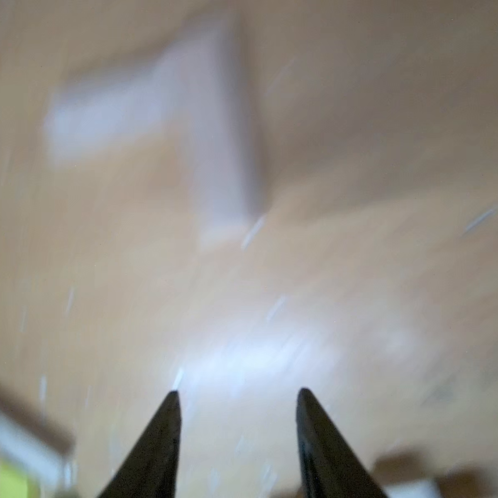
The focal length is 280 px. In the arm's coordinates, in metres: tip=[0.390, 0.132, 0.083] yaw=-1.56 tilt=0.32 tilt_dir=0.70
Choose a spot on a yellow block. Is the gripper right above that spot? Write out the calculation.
Yellow block: pixel (15, 478)
Spot straight below the gripper: (256, 313)
Error right in the picture ~ -0.192 m
Error up in the picture ~ -0.151 m
Picture right, in the arm's axes = (cos(yaw), sin(yaw)) = (cos(-1.56), sin(-1.56)) = (0.011, -1.000)
Picture up, in the arm's axes = (-sin(yaw), cos(yaw)) = (1.000, 0.011)
Move = error right * picture right + error up * picture up = -0.192 * (0.011, -1.000) + (-0.151) * (1.000, 0.011) = (-0.153, 0.190) m
Goal = tip + move = (0.390, 0.132) + (-0.153, 0.190) = (0.237, 0.322) m
Distance to move = sqrt((-0.153)**2 + 0.190**2) = 0.244 m
Lined up (within 0.02 m)? 0.244 >= 0.02, so no
